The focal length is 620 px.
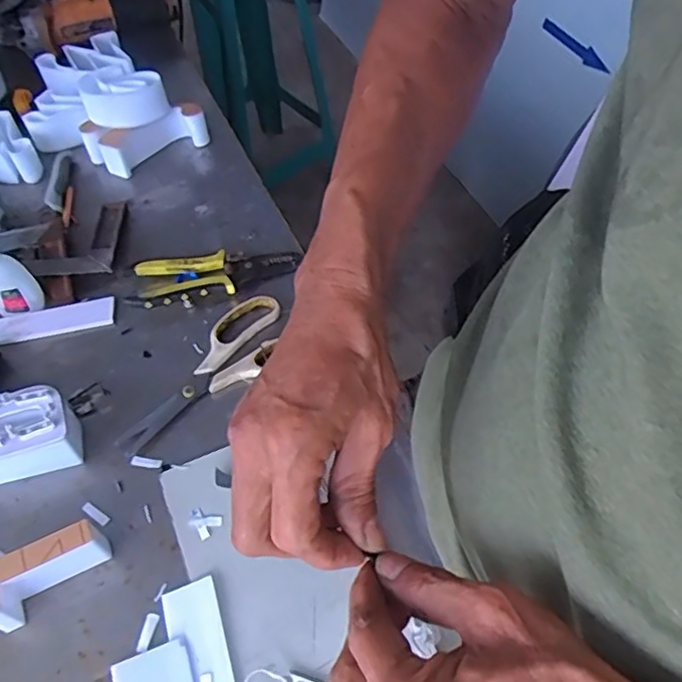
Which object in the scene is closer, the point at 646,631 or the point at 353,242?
the point at 646,631

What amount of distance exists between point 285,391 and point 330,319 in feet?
0.137

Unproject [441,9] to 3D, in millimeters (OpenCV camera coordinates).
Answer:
(58, -192, 364)

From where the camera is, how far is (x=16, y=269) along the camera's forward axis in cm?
57.2

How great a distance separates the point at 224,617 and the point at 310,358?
0.245 meters

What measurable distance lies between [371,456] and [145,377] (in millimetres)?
325

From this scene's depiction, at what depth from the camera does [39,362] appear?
568 mm

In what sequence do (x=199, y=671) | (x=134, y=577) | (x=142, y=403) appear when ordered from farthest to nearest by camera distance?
(x=142, y=403) > (x=134, y=577) > (x=199, y=671)

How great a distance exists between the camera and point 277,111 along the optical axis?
199.1 cm

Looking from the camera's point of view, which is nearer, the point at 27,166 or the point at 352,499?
the point at 352,499

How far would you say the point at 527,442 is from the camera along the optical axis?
0.881ft

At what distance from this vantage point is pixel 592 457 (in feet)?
0.811

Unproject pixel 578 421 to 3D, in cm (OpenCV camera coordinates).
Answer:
(9.6, 3.2, 25.3)

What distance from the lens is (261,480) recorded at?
27.9cm

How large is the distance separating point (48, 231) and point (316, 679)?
50.1cm

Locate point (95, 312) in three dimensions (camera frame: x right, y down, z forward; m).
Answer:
(-0.237, -0.027, 0.599)

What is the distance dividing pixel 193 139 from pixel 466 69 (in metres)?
0.457

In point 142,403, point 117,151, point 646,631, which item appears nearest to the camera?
point 646,631

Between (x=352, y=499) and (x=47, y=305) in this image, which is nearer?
(x=352, y=499)

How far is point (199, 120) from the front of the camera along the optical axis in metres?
0.731

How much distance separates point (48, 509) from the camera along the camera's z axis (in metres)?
0.490

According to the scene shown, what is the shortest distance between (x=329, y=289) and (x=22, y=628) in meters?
0.345

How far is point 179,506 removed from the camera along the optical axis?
48.2 centimetres
